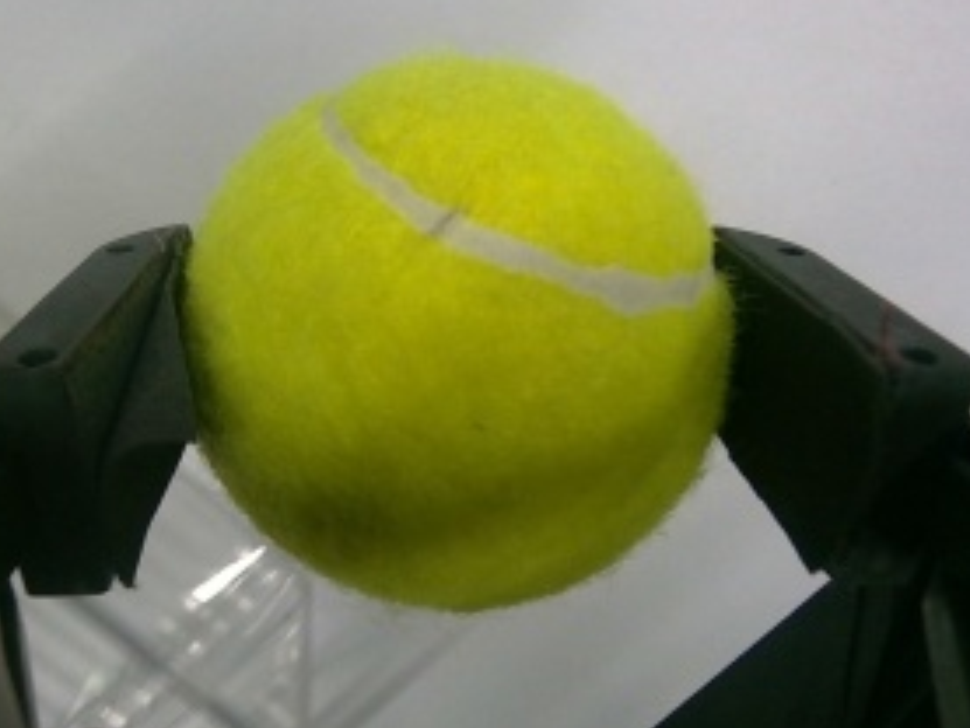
**Question:** open gripper how much for the tennis ball at (456, 309)?
**Answer:** 0.065 metres

